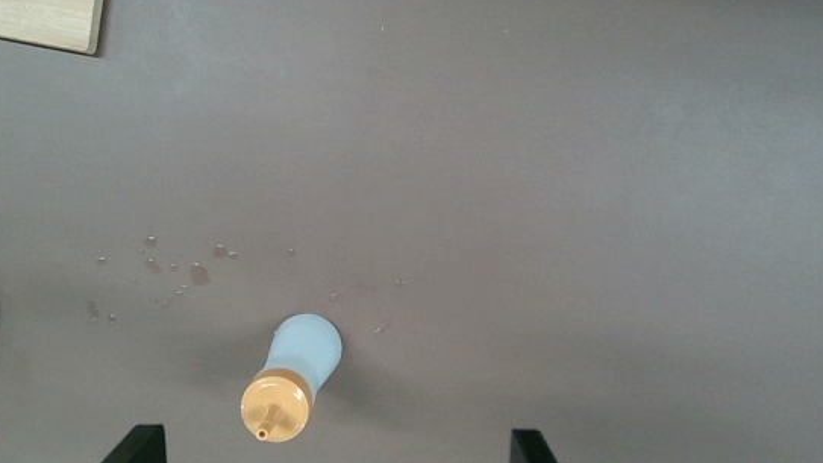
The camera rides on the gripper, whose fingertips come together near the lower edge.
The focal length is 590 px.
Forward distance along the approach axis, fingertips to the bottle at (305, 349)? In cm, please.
approx. 35.3 centimetres
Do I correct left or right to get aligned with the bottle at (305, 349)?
left
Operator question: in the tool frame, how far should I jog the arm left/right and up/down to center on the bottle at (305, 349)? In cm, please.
left: 5.4 centimetres / down: 9.1 centimetres
